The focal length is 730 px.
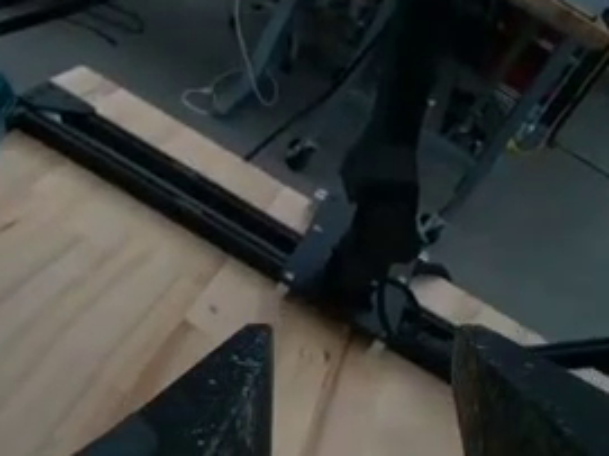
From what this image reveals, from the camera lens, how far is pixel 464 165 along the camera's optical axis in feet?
11.687

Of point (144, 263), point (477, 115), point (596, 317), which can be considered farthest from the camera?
point (477, 115)

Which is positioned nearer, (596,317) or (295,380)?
(295,380)

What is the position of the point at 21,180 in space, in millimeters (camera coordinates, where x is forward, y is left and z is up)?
(670, 261, 43)

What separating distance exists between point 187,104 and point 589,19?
150.7 cm

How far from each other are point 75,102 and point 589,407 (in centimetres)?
77.3

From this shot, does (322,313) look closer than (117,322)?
No

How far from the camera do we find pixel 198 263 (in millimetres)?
693

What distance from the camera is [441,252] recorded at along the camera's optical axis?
292.9 cm

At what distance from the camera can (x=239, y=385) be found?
0.268 ft

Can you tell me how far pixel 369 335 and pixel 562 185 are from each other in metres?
3.825

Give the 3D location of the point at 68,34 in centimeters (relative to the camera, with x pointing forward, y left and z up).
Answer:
(290.1, 93.9, 76.9)

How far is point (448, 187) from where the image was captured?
336.1 centimetres

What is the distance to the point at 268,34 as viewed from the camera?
10.662 feet

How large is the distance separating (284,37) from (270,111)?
40.2 cm

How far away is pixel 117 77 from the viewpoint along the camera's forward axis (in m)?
2.815

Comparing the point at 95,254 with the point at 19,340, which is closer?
the point at 19,340

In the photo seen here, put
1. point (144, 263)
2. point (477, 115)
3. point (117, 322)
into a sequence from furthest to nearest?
point (477, 115) → point (144, 263) → point (117, 322)

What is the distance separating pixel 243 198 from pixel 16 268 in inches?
11.17

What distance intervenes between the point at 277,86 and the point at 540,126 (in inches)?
77.32

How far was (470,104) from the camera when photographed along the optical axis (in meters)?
3.614

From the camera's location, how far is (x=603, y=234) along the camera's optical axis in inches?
154.01

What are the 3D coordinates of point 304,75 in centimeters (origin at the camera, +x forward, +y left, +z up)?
(368.3, 0.0, 77.0)
